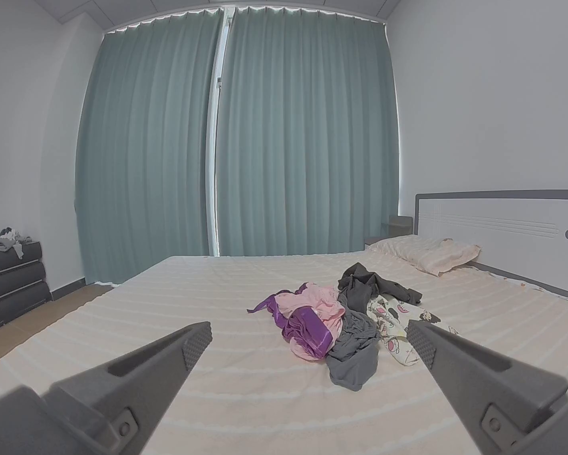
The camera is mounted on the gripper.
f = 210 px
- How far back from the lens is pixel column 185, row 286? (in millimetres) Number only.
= 925
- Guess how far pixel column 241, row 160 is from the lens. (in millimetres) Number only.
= 1739
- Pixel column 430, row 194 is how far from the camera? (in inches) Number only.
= 52.5
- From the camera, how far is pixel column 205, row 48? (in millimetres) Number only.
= 1549
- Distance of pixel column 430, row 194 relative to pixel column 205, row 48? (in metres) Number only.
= 2.415
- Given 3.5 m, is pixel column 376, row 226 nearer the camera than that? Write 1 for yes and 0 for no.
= 1
